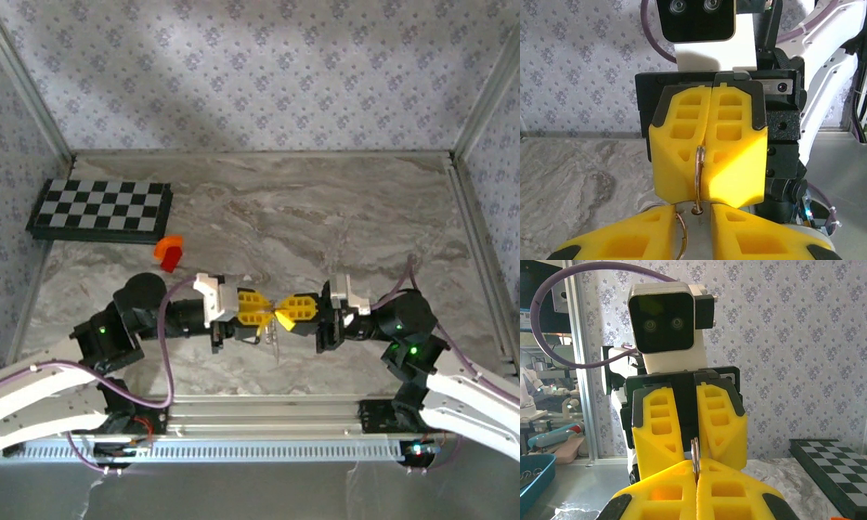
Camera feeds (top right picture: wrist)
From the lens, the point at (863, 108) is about 66.5 centimeters away.
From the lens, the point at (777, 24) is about 25.1 centimeters away.
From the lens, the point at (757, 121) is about 11.2 centimeters away.
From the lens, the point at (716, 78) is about 14.4 centimeters away.
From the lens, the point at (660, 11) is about 13.9 centimeters away.
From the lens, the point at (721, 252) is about 6.7 centimeters away.
